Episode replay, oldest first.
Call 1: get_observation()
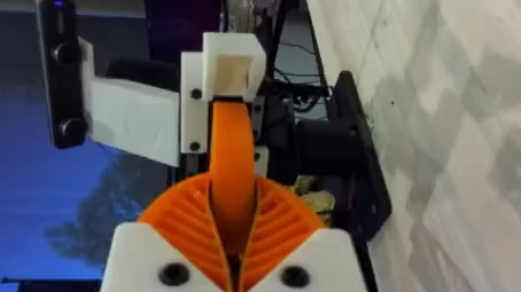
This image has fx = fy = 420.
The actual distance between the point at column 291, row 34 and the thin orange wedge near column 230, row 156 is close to 265.3 cm.
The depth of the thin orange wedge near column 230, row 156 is 18.0 cm.
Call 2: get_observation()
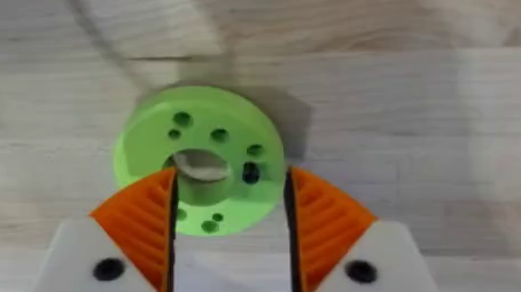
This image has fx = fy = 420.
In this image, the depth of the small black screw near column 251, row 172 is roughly 20.6 cm.
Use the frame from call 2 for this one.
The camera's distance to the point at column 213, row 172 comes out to 23.3 cm.
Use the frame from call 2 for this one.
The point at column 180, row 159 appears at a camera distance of 22.9 cm.
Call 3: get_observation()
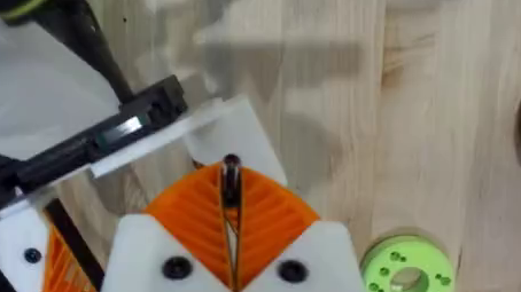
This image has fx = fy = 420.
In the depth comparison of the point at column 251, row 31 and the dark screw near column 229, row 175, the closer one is the dark screw near column 229, row 175.
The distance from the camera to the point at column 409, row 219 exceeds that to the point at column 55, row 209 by 19.1 cm.
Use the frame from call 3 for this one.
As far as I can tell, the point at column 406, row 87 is 40.4 cm from the camera.
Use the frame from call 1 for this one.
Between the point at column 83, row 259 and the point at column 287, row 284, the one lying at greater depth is the point at column 83, row 259.
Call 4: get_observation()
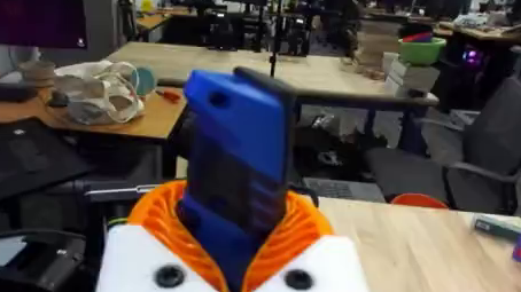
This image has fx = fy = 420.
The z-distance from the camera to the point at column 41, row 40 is 167.2 cm.
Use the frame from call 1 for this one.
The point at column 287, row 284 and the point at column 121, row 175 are 224.1 cm apart.
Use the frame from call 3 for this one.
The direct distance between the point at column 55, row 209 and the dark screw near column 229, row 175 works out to 12.6 cm.
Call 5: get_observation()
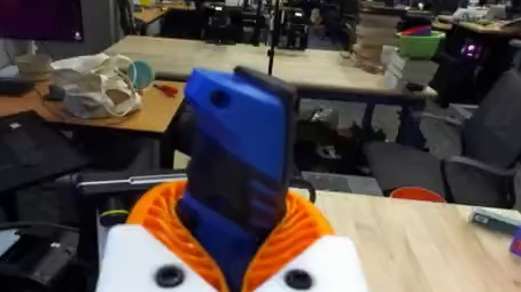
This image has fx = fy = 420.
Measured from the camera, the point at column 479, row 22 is 439.7 cm away.
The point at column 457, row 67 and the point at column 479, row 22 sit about 46.4 cm from each other.
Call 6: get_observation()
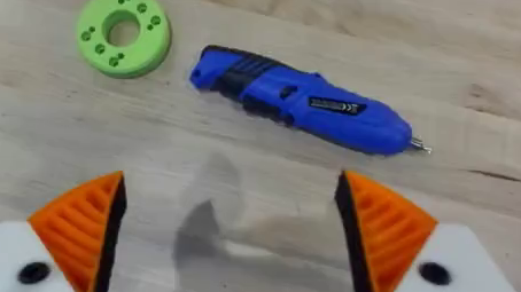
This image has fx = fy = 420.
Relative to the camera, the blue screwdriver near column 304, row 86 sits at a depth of 37.5 cm.
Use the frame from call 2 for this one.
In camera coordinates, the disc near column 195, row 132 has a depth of 19.8 cm.
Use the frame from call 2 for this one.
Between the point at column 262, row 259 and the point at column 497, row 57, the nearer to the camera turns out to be the point at column 497, row 57.
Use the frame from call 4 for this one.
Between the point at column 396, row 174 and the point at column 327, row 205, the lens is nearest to the point at column 327, row 205.
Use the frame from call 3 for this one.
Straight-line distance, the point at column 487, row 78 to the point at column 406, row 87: 7.3 cm.
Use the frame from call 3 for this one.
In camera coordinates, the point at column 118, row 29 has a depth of 37.8 cm.
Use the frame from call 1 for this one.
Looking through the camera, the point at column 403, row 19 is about 40.5 cm away.
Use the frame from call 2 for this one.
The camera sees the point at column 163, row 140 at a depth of 20.0 cm.
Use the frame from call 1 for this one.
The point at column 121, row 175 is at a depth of 223.4 cm.
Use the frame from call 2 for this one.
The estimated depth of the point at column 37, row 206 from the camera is 25.5 cm.
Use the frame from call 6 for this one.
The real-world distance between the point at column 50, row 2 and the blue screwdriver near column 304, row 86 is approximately 27.8 cm.
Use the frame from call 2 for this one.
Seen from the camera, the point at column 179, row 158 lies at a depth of 22.9 cm.
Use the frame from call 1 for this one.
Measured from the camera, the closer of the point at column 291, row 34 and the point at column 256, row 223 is the point at column 256, row 223.
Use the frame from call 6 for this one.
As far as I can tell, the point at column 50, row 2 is 42.2 cm from the camera.
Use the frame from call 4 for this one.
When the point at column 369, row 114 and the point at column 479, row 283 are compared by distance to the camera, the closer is the point at column 479, row 283.
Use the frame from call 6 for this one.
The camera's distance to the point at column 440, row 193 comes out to 41.3 cm.
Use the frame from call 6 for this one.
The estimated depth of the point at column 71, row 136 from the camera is 39.8 cm.
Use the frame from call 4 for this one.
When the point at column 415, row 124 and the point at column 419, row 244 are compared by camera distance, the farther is the point at column 415, row 124.
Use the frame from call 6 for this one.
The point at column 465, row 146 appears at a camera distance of 42.3 cm.
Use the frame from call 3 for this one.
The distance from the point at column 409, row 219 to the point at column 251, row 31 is 24.1 cm.
